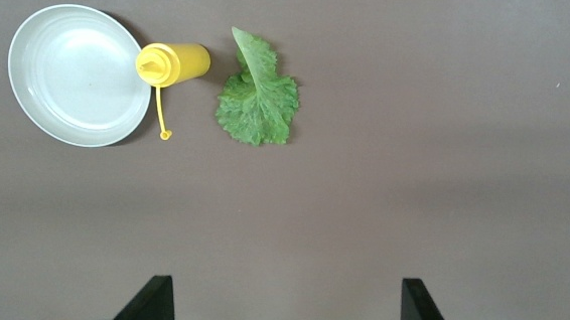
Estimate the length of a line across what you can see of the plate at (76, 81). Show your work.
Physical span ≈ 19.9 cm
Edge pixels: (60, 5), (96, 146)
Apparent span = √((96 − 60)² + (146 − 5)²) = 146 px
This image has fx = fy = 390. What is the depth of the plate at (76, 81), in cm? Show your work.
Distance = focal length × physical span ÷ apparent span = 390 × 19.9 ÷ 146 = 53.2 cm
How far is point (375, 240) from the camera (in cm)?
62.9
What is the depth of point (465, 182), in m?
0.602
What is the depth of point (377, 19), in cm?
54.0
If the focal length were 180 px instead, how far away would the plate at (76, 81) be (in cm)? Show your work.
Distance = focal length × physical span ÷ apparent span = 180 × 19.9 ÷ 146 = 24.5 cm
